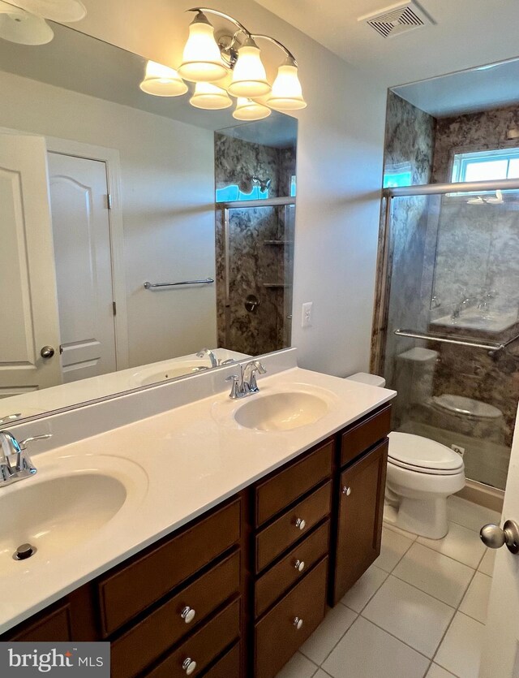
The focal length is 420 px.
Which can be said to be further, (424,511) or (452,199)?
(452,199)

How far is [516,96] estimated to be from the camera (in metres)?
2.59

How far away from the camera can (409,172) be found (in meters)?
2.82

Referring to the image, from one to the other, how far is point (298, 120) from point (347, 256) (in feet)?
2.51

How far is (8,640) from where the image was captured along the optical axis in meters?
0.70

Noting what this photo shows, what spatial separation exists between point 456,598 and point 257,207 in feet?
6.25

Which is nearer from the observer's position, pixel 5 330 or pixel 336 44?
pixel 5 330

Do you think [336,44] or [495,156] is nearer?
[336,44]

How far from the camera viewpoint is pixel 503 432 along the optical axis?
2.78 m

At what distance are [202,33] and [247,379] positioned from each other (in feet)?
3.96

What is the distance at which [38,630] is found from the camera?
74cm

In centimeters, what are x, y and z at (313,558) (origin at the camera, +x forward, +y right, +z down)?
(145, 18, 75)

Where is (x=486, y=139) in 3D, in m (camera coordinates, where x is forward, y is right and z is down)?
(2.86, 1.53, -1.35)

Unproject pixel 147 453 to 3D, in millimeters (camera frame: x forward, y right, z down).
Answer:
(1206, -317, 325)

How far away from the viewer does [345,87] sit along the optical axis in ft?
7.06

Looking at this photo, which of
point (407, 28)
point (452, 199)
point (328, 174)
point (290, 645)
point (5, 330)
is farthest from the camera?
point (452, 199)

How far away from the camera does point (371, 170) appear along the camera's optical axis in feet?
8.00

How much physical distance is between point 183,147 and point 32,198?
58cm

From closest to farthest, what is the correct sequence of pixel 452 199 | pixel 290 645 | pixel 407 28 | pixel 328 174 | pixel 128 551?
pixel 128 551
pixel 290 645
pixel 407 28
pixel 328 174
pixel 452 199

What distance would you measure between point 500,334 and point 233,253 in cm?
198

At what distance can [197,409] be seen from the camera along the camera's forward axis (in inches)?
60.9

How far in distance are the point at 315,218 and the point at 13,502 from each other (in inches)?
66.7

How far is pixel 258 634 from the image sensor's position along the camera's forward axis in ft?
4.10
